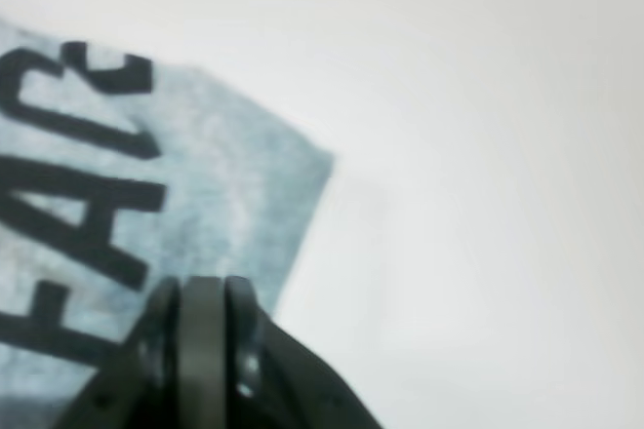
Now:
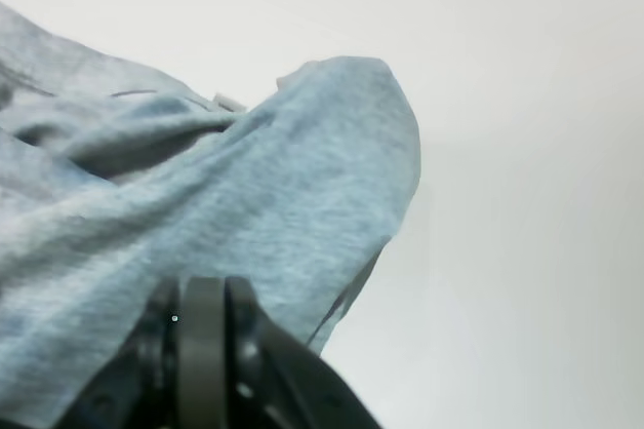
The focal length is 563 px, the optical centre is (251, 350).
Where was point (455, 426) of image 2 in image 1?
hidden
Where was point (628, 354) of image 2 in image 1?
[560, 321]
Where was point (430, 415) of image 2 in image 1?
hidden
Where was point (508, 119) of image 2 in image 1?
out of view
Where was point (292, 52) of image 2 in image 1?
out of view
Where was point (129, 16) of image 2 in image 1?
out of view
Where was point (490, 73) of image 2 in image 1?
out of view
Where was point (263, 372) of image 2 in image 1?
on the gripper
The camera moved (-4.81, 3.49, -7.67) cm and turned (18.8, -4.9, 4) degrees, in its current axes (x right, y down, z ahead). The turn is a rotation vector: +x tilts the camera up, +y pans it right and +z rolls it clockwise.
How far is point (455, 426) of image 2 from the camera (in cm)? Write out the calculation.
Same point in image 1: hidden, so can't triangulate
Depth ≈ 21.6 cm
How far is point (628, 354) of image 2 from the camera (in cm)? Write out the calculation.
Same point in image 1: (560, 321)
Lens distortion: small
Without the rotation = (560, 321) rotated by (-18.8, 4.9, -4) degrees = (641, 488)
Disparity in y = 488 - 354 = 134 px
Pixels from centre = 488 - 350 = 138 px
Depth = (focal length · move down - pixels from centre · move ahead) / disparity = (563 · 3.49 - 138 · (-7.67)) / 134 = (1964.87 - (-1058.46)) / 134 = 3023.33 / 134 = 22.6 cm
